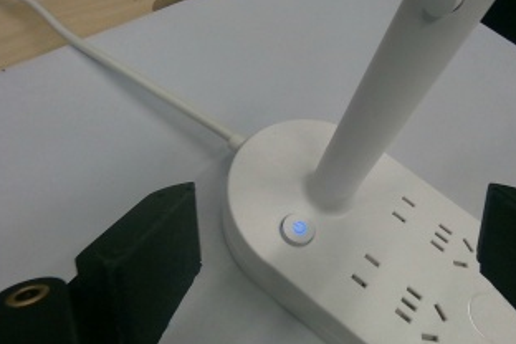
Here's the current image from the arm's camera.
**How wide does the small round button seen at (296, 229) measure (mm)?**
15 mm

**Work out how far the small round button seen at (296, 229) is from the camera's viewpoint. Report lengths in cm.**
16.5 cm

